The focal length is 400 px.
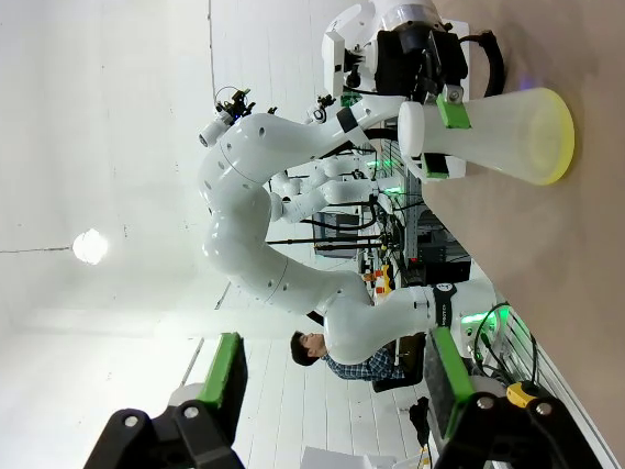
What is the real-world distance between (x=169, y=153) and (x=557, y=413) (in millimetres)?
4948

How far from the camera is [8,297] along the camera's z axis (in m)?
3.78

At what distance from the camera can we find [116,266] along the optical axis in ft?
16.67

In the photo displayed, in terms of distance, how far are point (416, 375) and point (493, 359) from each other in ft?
6.34

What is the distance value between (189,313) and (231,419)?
4.52 metres

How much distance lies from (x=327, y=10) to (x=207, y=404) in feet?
15.63

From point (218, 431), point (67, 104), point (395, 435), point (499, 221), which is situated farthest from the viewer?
point (67, 104)

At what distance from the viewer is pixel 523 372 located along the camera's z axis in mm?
688

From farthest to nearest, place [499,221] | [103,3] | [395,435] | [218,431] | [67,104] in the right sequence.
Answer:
[67,104]
[103,3]
[395,435]
[499,221]
[218,431]

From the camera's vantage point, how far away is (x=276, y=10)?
403.8cm

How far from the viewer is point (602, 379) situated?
0.28 m

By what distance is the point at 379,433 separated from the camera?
2.73 m

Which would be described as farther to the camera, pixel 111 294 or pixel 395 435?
pixel 111 294

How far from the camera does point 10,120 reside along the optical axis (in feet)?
11.95

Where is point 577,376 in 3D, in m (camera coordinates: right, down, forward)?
(0.268, 0.144, 0.320)

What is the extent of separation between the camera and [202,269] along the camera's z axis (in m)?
5.17

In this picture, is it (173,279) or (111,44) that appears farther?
(173,279)

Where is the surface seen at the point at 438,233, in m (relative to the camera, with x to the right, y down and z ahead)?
(0.689, -0.006, 2.088)

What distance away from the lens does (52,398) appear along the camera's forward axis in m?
2.82

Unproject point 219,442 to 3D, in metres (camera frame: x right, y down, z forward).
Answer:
(-0.024, 0.052, 0.089)

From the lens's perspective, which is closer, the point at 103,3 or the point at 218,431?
the point at 218,431

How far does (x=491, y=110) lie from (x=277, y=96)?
4.36 meters

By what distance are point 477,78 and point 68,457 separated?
3.35 m
